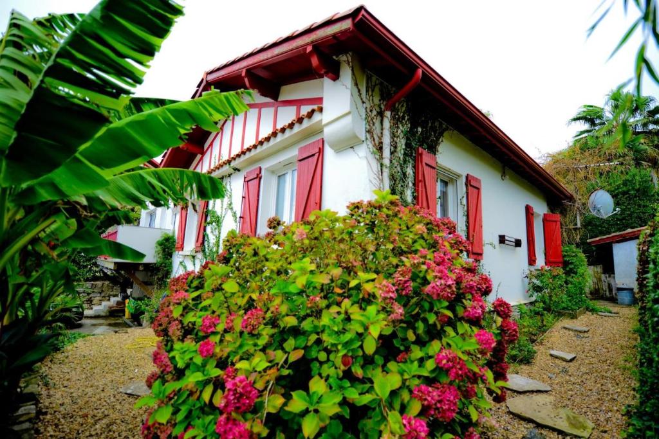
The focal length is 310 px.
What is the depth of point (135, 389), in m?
3.840
